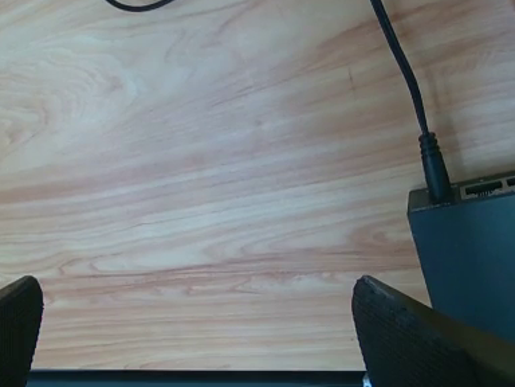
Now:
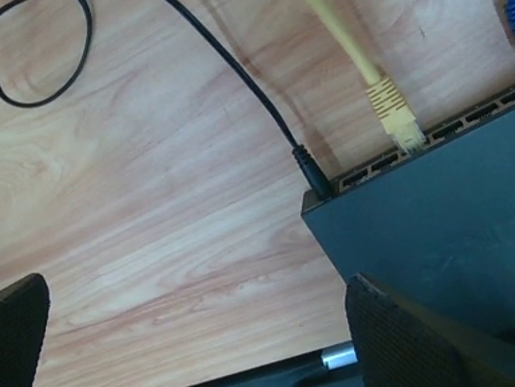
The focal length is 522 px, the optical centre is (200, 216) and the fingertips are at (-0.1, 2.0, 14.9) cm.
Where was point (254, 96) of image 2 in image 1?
[393, 61]
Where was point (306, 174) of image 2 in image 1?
[427, 168]
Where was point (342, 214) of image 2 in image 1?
[455, 226]
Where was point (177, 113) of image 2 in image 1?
[292, 61]
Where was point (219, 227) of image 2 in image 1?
[296, 205]
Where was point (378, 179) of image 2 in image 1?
[514, 196]
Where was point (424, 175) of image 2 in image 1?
out of view
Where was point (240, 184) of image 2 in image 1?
[337, 163]
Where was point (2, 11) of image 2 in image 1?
out of view
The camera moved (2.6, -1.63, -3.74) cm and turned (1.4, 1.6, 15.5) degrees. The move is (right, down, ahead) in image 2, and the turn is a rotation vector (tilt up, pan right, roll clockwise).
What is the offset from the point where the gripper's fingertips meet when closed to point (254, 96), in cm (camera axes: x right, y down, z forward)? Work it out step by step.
In image 1: (393, 61)
Lens distortion: small
Corrected for the turn = (393, 61) rotated by (-1.4, -1.6, -15.5) degrees = (330, 33)
Disparity in x = 330 − 254 = 76 px
Pixels from centre = 330 − 200 = 130 px
Depth = (focal length × move right − pixels from centre × move ahead) ÷ disparity = (522 × 2.6 − 130 × (-3.74)) ÷ 76 = (1357.2 − (-486.2)) ÷ 76 = 1843.4 ÷ 76 = 24.3 cm
Right of the camera = (x − centre x) × depth ÷ focal length = (254 − 200) × 24.3 ÷ 522 = 2.5 cm
Down from the camera = (y − centre y) × depth ÷ focal length = (96 − 216) × 24.3 ÷ 522 = -5.6 cm
From the fingertips = (right, down, depth) − fingertips = (2.5, -5.6, 24.3) − (-0.1, 2.0, 14.9) = (2.6, -7.6, 9.4) cm
Between the fingers? no
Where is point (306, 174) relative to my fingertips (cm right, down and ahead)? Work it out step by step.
In image 1: (427, 168)
Lens distortion: small
Corrected for the turn = (427, 168) rotated by (-1.4, -1.6, -15.5) degrees = (390, 125)
Disparity in x = 390 − 306 = 84 px
Pixels from centre = 390 − 200 = 190 px
Depth = (focal length × move right − pixels from centre × move ahead) ÷ disparity = (522 × 2.6 − 190 × (-3.74)) ÷ 84 = (1357.2 − (-710.6)) ÷ 84 = 2067.8 ÷ 84 = 24.6 cm
Right of the camera = (x − centre x) × depth ÷ focal length = (306 − 200) × 24.6 ÷ 522 = 5.0 cm
Down from the camera = (y − centre y) × depth ÷ focal length = (174 − 216) × 24.6 ÷ 522 = -2.0 cm
From the fingertips = (right, down, depth) − fingertips = (5.0, -2.0, 24.6) − (-0.1, 2.0, 14.9) = (5.1, -4.0, 9.7) cm
Between the fingers? no
